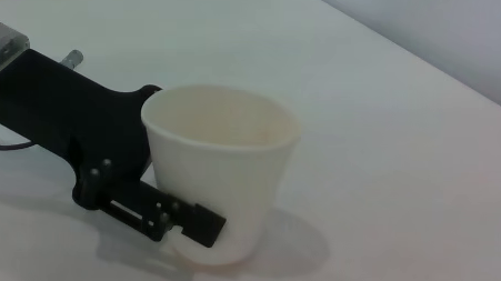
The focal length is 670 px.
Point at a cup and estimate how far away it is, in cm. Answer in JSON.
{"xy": [221, 150], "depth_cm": 30.6}
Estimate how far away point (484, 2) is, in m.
0.530
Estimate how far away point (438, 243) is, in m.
0.377
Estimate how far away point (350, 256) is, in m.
0.365
